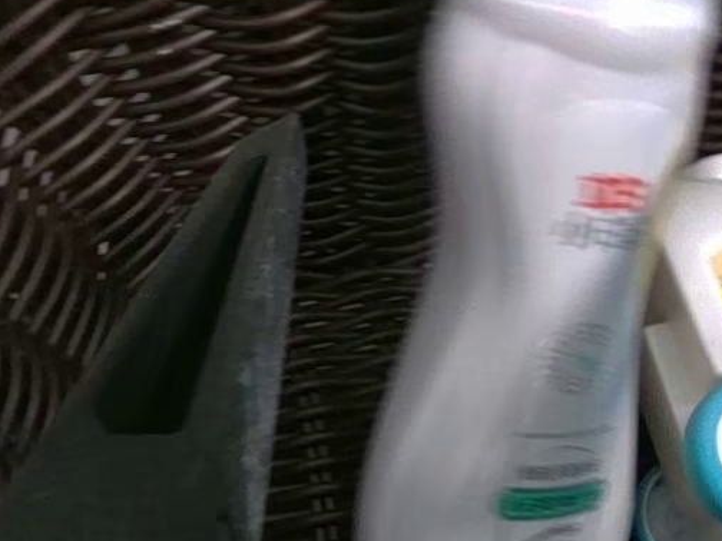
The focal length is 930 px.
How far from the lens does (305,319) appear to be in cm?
22.9

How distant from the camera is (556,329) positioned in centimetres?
14.3

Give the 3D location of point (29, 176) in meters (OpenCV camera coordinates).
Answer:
(-0.059, -0.017, 0.170)

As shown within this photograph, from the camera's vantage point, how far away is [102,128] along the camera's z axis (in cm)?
17.9

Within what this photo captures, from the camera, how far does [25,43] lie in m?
0.160

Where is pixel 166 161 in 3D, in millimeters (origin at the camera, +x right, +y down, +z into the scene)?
(-39, -23, 193)

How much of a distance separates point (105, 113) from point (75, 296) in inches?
1.42

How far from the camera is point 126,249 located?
0.202 meters

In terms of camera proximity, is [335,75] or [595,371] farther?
[335,75]

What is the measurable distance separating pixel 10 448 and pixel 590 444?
93mm

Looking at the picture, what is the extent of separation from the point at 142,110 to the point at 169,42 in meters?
0.017

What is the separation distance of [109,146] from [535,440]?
0.323ft

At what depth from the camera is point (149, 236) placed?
0.205 metres

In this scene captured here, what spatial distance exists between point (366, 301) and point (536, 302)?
92mm

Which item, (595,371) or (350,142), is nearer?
(595,371)

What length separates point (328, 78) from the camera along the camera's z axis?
181 mm

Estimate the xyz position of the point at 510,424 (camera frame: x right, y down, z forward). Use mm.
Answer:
(24, 24, 146)

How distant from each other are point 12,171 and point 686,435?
0.123 metres

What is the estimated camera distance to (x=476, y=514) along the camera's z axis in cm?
14.8

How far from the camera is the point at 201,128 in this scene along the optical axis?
0.189 metres
